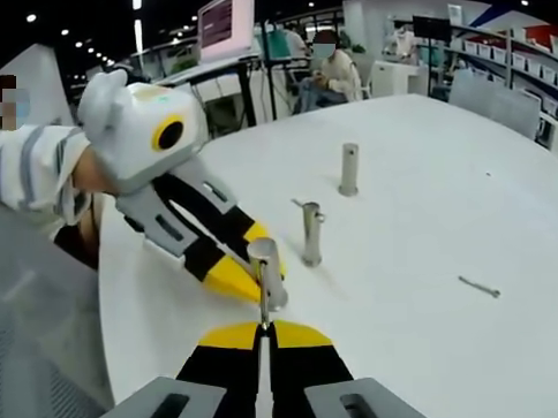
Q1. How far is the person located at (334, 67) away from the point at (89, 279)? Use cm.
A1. I get 218.8 centimeters.

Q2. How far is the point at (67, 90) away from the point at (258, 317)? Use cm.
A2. I get 612.0 centimeters.

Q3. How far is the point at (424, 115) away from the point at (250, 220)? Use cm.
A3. I get 67.5 centimeters.

